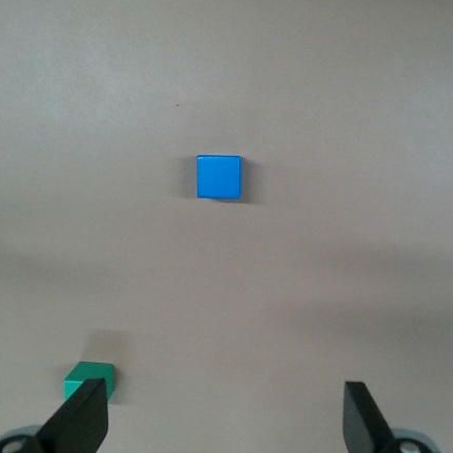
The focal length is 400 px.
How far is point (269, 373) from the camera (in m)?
0.581
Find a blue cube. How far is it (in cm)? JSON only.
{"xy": [219, 178], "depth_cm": 46.5}
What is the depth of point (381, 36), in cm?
47.8
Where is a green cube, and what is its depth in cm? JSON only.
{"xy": [91, 370], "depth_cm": 56.2}
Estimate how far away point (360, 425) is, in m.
0.125
